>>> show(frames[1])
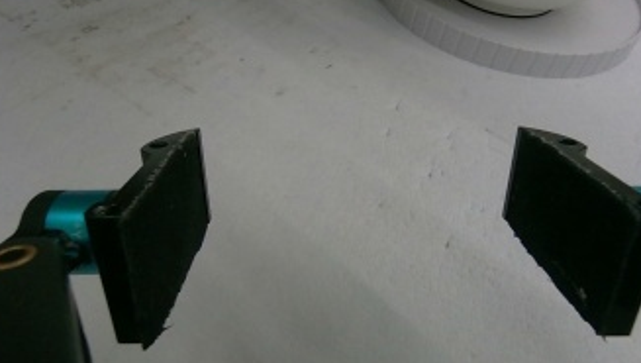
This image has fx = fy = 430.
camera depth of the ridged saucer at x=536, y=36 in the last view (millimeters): 230
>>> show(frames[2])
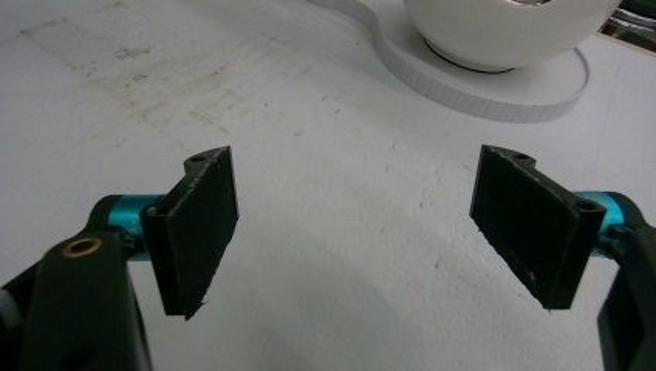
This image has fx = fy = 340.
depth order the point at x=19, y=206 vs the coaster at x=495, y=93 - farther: coaster at x=495, y=93
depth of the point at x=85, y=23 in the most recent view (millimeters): 246
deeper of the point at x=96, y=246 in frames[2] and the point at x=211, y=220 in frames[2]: point at x=211, y=220 in frames[2]
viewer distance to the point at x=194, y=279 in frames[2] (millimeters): 79
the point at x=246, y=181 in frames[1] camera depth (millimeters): 168
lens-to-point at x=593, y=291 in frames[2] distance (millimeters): 152
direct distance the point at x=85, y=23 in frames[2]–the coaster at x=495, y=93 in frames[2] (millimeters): 297
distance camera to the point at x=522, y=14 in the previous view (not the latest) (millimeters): 235
